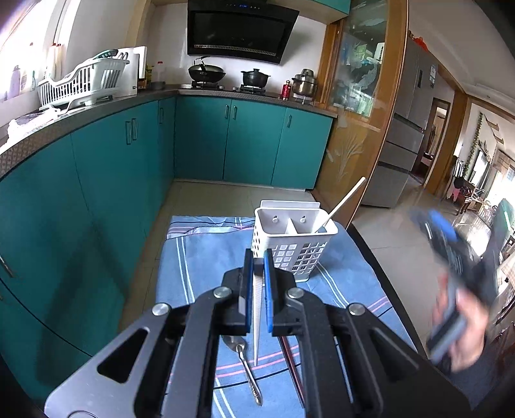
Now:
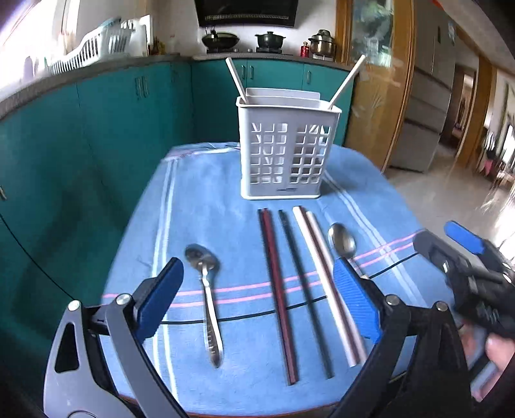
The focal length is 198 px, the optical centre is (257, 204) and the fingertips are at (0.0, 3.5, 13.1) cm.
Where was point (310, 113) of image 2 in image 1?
[314, 236]
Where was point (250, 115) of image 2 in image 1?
[270, 241]
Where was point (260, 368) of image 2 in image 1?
[287, 401]
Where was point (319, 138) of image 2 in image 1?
[317, 249]
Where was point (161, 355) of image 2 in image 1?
[223, 407]
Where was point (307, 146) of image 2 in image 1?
[307, 254]
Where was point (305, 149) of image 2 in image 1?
[305, 256]
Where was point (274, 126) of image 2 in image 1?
[286, 246]
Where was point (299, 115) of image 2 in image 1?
[306, 238]
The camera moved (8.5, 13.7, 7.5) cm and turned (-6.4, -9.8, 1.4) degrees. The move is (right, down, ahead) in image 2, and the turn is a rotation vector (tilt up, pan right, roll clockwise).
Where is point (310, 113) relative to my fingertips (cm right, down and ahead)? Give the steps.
Same point in image 1: (314, 236)
Lens distortion: too large to triangulate
Depth ≈ 23.2 cm
Right of the camera ≈ 6.9 cm
Down from the camera ≈ -11.9 cm
From the fingertips = (right, down, depth) − fingertips = (6.9, -11.9, 23.2) − (0.0, 3.5, 13.1) = (6.9, -15.4, 10.1) cm
Would closing now pinch that exact spot? no
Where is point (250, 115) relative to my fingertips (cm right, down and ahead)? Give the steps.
Same point in image 1: (270, 241)
Lens distortion: too large to triangulate
Depth ≈ 23.3 cm
Right of the camera ≈ -0.8 cm
Down from the camera ≈ -11.2 cm
From the fingertips = (right, down, depth) − fingertips = (-0.8, -11.2, 23.3) − (0.0, 3.5, 13.1) = (-0.8, -14.7, 10.2) cm
Would closing now pinch that exact spot? no
